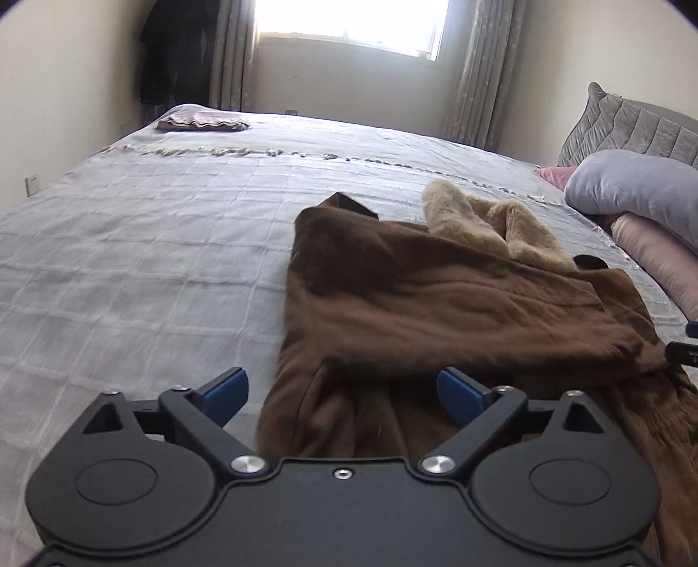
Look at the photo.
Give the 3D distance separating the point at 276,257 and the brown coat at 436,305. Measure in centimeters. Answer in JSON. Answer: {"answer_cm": 17.7}
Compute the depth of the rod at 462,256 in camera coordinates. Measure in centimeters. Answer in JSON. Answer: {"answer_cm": null}
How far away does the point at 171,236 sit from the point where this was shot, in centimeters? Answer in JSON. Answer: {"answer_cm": 35.2}
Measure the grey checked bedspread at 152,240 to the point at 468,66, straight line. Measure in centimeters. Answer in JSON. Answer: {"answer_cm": 232.8}
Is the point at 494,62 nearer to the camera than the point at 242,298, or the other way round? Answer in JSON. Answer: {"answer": "point at 242,298"}
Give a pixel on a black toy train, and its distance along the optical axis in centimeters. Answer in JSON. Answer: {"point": null, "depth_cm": null}
